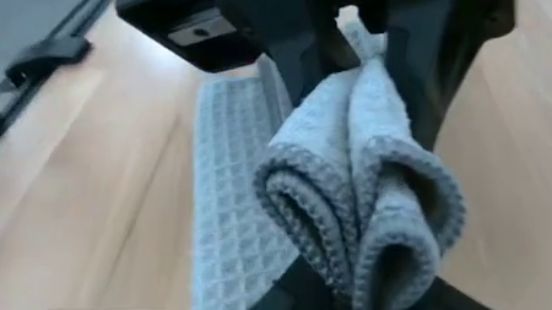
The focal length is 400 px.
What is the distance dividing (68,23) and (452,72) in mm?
341

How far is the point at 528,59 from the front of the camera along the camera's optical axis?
0.649 feet

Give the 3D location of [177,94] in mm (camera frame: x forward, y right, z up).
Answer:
(242, -57, 35)

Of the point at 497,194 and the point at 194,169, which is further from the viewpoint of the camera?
the point at 194,169

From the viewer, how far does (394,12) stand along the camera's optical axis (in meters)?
0.11

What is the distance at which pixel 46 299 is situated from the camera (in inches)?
6.28

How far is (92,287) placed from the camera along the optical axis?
0.16 m

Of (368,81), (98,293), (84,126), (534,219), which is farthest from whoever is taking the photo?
(84,126)

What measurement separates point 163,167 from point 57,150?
0.07m

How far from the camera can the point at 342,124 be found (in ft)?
0.30

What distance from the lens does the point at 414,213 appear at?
0.219 feet

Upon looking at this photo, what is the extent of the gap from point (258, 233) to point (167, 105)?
117 millimetres

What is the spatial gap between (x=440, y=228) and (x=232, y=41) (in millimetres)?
128

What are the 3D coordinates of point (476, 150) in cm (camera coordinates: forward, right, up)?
(16.4, 8.6, 0.2)

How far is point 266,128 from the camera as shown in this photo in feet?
0.64

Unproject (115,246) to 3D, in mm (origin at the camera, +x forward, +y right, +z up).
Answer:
(171, -67, -39)

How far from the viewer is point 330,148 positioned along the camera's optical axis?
3.11 inches

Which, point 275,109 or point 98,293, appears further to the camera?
point 275,109

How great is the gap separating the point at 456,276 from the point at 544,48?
0.15 m

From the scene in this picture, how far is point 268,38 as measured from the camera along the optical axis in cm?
12.7

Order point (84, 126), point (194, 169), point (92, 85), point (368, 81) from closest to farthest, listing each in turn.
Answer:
point (368, 81) < point (194, 169) < point (84, 126) < point (92, 85)

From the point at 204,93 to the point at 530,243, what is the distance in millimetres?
175

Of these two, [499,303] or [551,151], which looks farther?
[551,151]
